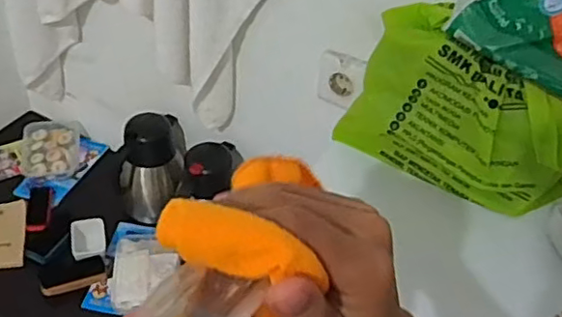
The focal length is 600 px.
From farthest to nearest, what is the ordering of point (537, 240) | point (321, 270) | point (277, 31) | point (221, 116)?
1. point (221, 116)
2. point (277, 31)
3. point (537, 240)
4. point (321, 270)

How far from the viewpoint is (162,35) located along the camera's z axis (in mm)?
927

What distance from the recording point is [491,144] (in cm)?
68.3

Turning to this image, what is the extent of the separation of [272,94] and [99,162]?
499 millimetres

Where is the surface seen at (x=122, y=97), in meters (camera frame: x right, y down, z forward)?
(-0.319, -0.121, 1.189)

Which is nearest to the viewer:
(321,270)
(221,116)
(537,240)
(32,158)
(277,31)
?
(321,270)

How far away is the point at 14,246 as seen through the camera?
42.31 inches

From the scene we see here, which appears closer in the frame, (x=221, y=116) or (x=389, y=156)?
(x=389, y=156)

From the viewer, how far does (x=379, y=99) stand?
0.738 m

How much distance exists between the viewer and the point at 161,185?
3.690ft

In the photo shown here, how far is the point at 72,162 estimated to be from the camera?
1248mm

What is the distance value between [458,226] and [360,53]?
279mm

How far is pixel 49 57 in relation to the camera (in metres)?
1.175

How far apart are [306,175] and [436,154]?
1.216ft

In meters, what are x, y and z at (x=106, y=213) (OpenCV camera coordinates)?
(-0.342, 0.107, 1.142)

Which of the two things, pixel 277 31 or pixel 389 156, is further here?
pixel 277 31

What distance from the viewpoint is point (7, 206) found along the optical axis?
114.6cm

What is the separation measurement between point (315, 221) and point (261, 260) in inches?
1.34

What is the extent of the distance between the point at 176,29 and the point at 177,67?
6.0 cm

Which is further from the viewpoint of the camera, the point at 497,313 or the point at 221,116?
the point at 221,116

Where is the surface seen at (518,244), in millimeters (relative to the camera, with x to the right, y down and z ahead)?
(277, 103, 712)

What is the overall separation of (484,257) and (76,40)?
32.68 inches

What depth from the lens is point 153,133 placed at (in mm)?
1099
